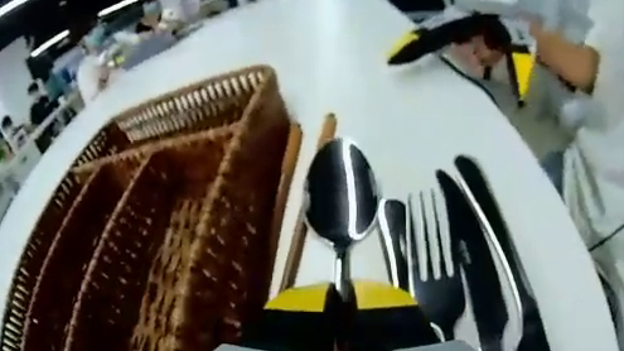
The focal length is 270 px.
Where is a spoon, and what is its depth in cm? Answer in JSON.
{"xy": [340, 182], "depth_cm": 14.3}
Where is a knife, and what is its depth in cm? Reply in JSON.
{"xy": [472, 255], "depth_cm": 11.5}
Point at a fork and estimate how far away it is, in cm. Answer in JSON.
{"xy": [438, 296], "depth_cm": 10.7}
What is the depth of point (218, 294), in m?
0.098
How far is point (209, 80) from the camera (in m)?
0.234
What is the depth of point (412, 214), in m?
0.141
